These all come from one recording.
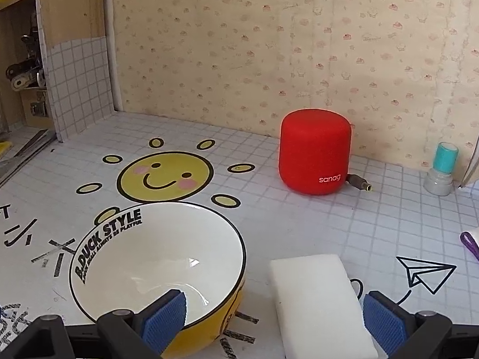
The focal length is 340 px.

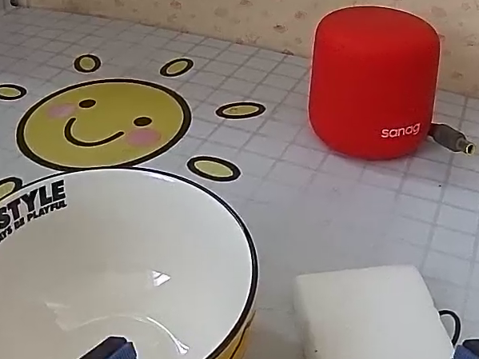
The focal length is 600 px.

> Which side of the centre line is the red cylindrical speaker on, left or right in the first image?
right
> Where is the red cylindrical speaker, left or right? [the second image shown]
right
